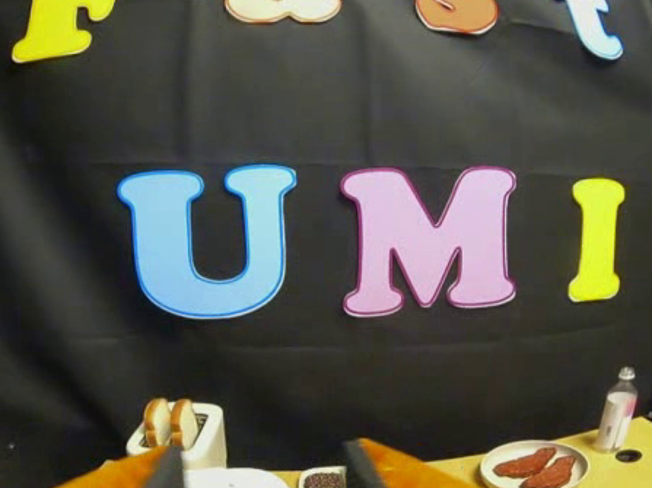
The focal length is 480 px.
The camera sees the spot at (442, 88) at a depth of 86.9cm.
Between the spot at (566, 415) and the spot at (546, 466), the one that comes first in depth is the spot at (546, 466).
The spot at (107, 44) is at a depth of 77.8cm.
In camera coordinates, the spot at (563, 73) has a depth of 88.6cm.
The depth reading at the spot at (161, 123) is 80.3cm.
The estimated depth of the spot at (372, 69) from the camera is 86.1cm.
